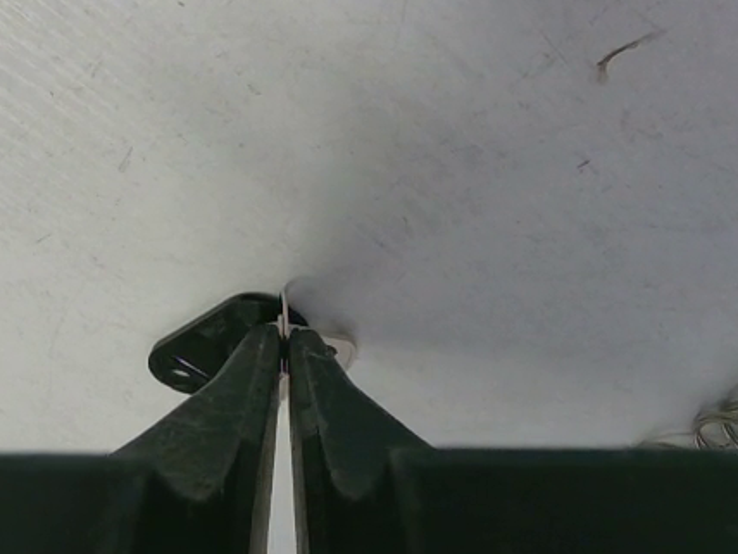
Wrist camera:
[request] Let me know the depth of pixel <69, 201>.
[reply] About 13.4 cm.
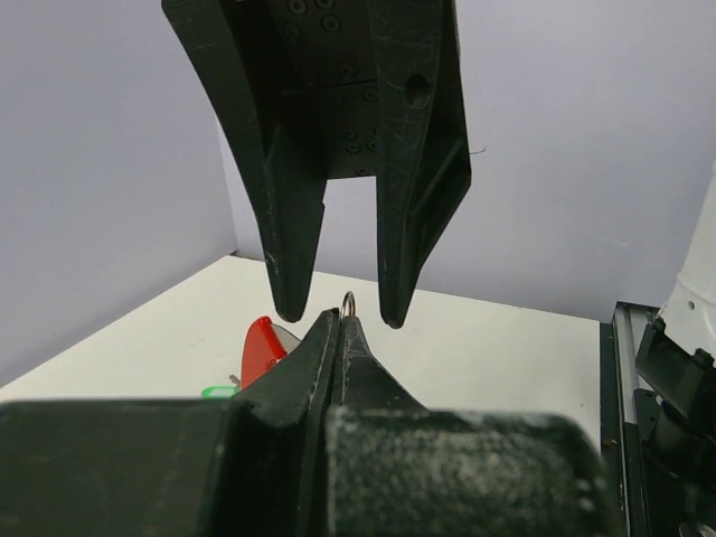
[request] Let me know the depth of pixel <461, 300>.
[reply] About 71.5 cm.
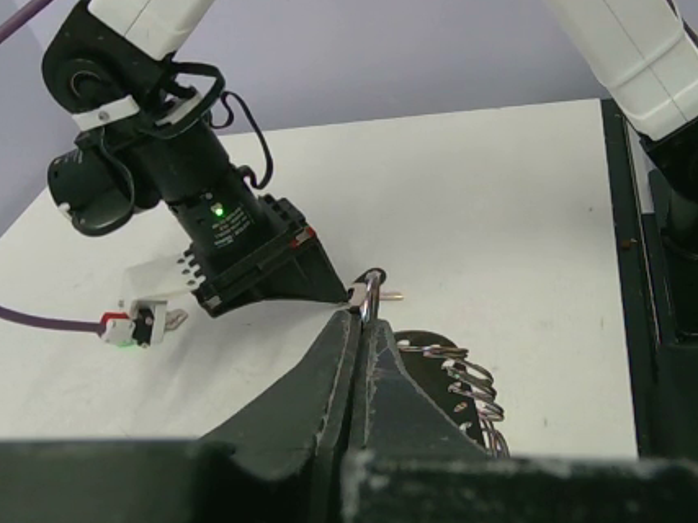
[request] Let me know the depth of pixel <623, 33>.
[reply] About 36.8 cm.
